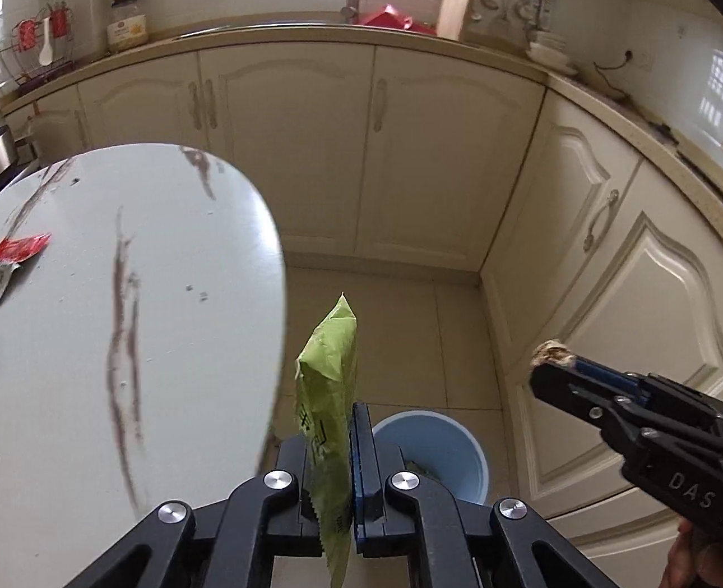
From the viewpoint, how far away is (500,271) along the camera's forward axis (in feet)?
3.262

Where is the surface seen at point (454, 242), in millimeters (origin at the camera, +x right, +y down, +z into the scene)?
(291, -162, 1064)

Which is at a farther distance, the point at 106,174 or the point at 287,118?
the point at 287,118

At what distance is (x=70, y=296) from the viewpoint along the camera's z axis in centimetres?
18.6

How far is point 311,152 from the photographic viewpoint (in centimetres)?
86.4

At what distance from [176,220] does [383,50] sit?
667 mm

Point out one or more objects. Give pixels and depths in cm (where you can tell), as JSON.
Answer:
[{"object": "round marble table", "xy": [55, 380], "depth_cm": 14.4}, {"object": "green snack packet", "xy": [330, 375]}, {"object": "light blue bin", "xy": [453, 453], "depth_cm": 63.5}]

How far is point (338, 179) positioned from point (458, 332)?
594mm

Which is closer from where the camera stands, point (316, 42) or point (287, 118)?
point (316, 42)

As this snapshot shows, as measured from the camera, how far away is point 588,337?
1.814 feet

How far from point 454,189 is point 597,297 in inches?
20.28

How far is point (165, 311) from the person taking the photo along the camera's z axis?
0.187 m

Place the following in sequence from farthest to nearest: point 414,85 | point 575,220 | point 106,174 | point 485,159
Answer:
point 485,159 > point 414,85 > point 575,220 > point 106,174

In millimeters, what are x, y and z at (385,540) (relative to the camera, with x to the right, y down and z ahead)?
(6, 52, 61)

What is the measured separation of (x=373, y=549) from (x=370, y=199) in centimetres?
96.4

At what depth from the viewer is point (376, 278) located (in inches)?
47.52

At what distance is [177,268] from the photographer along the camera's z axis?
0.695ft

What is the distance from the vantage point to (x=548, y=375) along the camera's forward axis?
0.168 m
